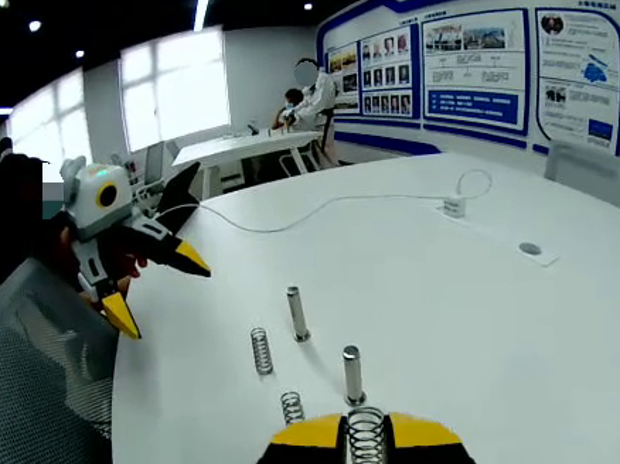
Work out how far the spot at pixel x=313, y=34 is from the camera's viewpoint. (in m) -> 4.351 m
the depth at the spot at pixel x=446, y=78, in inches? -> 90.8 in
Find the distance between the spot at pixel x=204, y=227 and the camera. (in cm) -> 63.1 cm
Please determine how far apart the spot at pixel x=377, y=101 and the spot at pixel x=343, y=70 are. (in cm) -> 98.4 cm
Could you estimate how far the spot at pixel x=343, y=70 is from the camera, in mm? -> 3937 mm
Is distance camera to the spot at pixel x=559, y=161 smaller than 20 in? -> nope
